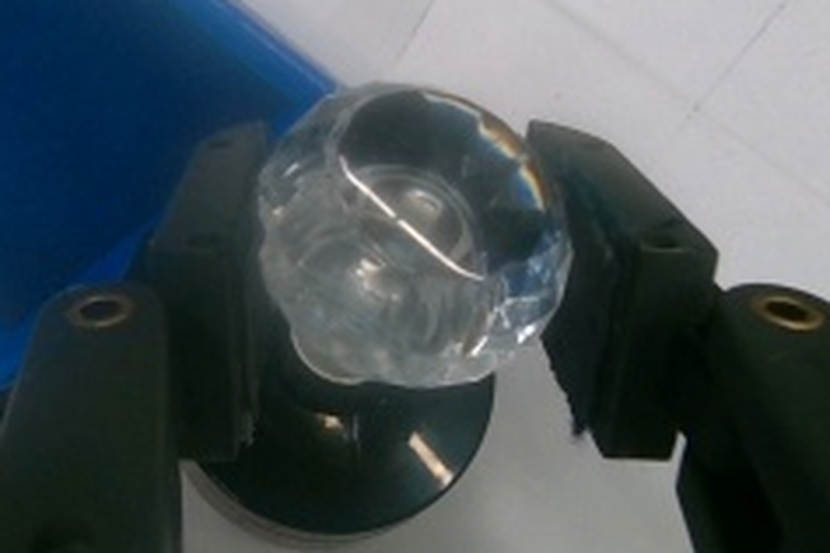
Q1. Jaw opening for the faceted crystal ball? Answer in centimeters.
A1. 3.5

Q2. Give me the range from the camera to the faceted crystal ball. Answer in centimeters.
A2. 8.3

